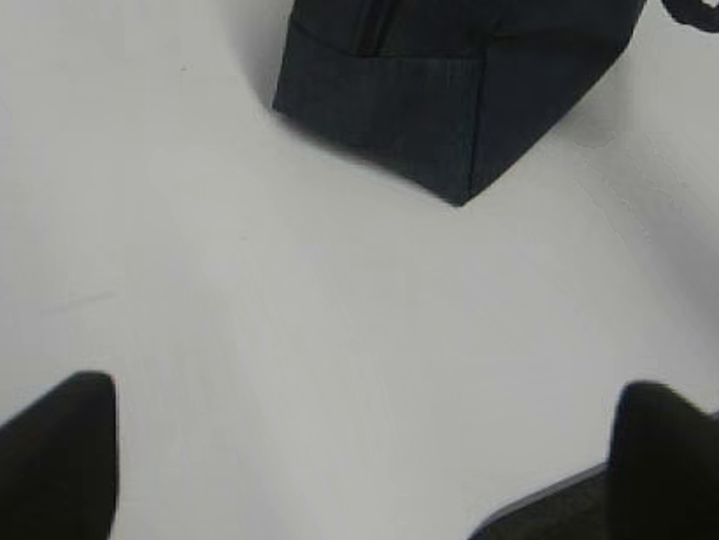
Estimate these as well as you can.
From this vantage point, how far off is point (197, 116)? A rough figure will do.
42 cm.
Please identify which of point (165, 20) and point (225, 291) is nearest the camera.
Point (225, 291).
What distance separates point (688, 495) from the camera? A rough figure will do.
10 cm.
